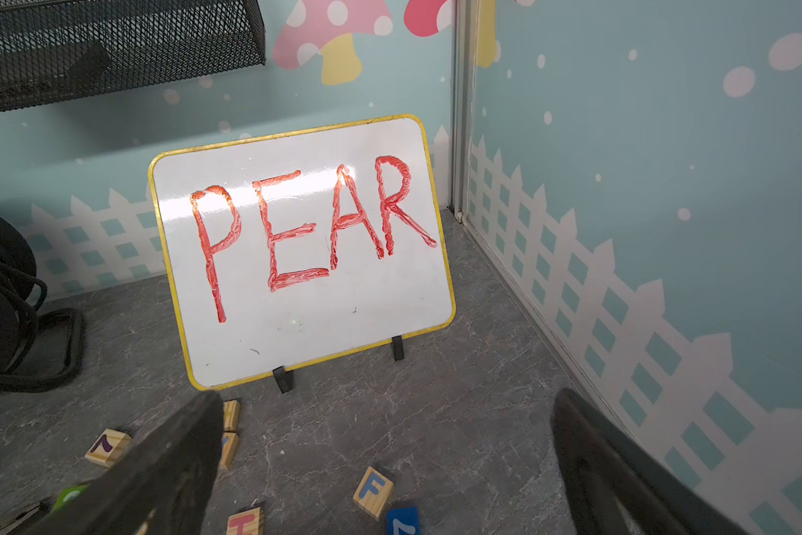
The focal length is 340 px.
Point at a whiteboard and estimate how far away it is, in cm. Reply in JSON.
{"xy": [297, 308], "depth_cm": 43.8}
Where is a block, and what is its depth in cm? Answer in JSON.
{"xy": [373, 492], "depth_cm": 33.4}
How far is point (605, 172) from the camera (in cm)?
36.2
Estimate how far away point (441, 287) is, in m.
0.472
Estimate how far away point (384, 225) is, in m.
0.458
